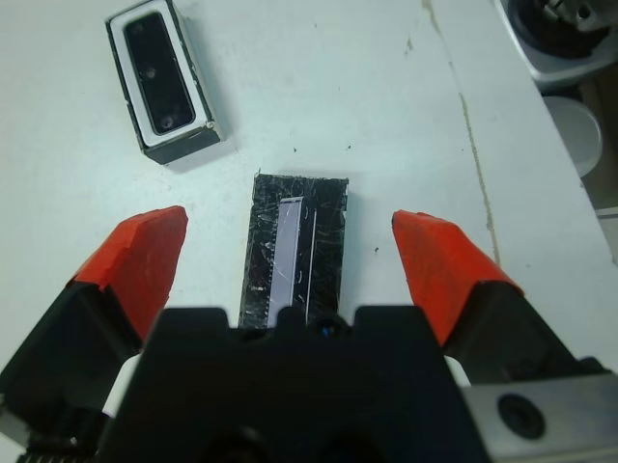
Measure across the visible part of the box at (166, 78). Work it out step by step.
Real span ≈ 5.1 cm
Opposite edges: (123, 93), (197, 68)
Span in the image = √((197 − 123)² + (93 − 68)²) = 78 px
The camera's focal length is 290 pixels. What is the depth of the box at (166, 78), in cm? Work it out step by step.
Distance from the camera = focal length × real span ÷ span in the image = 290 × 5.1 ÷ 78 = 19.0 cm
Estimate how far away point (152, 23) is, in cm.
19.5
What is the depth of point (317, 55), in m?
0.20
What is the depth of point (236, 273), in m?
0.19
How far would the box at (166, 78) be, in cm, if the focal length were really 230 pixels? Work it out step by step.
Distance from the camera = focal length × real span ÷ span in the image = 230 × 5.1 ÷ 78 = 15.0 cm
